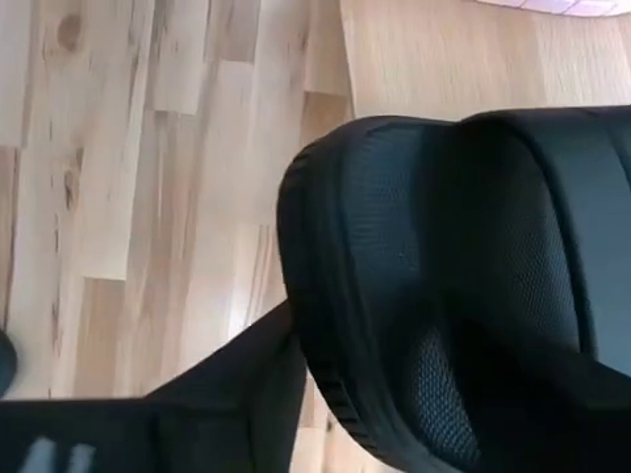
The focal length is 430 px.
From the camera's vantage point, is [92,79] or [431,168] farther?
[92,79]

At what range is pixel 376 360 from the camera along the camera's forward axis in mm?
83

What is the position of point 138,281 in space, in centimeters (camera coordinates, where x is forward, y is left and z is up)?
(36.3, 14.6, -3.8)

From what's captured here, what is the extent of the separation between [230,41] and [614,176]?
34.0cm

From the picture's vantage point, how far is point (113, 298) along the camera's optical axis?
0.36 meters

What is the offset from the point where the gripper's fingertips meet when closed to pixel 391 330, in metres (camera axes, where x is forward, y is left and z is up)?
(-0.021, 0.002, -0.001)

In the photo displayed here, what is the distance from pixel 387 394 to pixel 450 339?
0.82 inches

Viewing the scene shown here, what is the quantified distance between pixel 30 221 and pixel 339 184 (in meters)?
0.36

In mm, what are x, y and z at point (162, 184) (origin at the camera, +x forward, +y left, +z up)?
(365, 127, 43)

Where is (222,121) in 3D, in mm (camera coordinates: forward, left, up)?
(368, 78, 98)

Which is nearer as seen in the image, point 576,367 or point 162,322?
point 576,367

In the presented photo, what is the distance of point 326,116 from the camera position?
1.217 ft

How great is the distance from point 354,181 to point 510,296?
46 millimetres

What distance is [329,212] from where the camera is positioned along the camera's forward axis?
8.7cm

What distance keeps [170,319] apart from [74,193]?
0.426 feet

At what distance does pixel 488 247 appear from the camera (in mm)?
100

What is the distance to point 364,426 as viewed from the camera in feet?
0.28

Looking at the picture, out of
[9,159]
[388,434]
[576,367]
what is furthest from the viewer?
[9,159]

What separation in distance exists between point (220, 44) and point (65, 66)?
127 millimetres

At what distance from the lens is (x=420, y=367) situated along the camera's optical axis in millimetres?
88

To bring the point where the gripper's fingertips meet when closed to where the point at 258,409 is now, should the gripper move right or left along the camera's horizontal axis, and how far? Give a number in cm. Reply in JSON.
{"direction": "left", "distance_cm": 2.6}

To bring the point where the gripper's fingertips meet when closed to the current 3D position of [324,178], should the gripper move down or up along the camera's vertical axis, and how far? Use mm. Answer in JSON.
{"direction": "up", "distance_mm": 31}

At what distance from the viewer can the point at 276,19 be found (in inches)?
14.61

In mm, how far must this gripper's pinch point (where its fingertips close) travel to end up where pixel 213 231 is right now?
279

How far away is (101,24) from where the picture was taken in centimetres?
36.5

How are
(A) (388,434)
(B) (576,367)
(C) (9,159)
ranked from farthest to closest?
1. (C) (9,159)
2. (A) (388,434)
3. (B) (576,367)

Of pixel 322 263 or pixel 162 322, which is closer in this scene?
pixel 322 263
